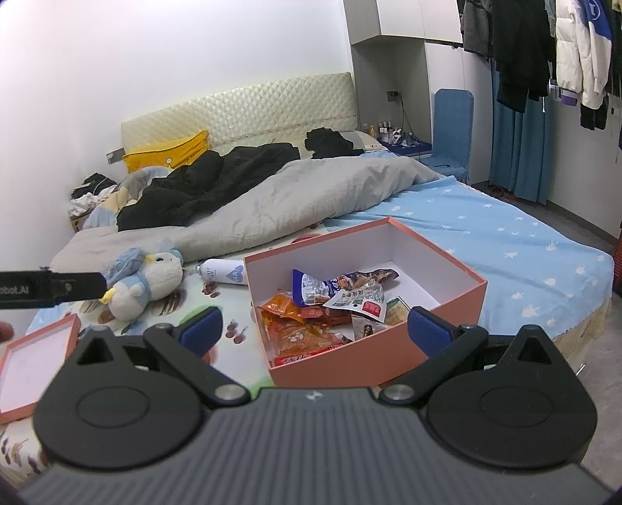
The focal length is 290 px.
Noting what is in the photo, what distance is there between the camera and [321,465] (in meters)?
0.037

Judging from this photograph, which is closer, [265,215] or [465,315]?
[465,315]

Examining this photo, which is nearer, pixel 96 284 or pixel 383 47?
pixel 96 284

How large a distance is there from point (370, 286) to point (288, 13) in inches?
85.40

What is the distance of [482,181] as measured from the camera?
2.301 metres

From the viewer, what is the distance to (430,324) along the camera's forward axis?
0.105 metres

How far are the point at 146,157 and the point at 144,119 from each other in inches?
12.52

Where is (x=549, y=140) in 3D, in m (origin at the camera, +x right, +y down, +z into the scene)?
(1.814, -0.770, 1.582)

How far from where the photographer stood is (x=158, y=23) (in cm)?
145.7

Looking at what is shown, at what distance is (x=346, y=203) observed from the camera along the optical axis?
0.884m

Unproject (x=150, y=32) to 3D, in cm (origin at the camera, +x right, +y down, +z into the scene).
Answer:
(-124.1, -156.1, 146.9)

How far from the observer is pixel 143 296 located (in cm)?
58.5

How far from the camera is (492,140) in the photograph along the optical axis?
212.0cm

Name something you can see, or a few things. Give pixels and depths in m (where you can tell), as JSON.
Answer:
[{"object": "plush toy", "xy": [147, 283], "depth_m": 0.604}, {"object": "pink box", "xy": [361, 367], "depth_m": 0.343}, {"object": "box lid", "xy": [35, 361]}]

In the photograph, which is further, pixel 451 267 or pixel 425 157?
pixel 425 157

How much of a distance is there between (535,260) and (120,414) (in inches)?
30.68

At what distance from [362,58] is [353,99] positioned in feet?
1.173

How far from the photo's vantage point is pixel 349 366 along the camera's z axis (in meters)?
0.333
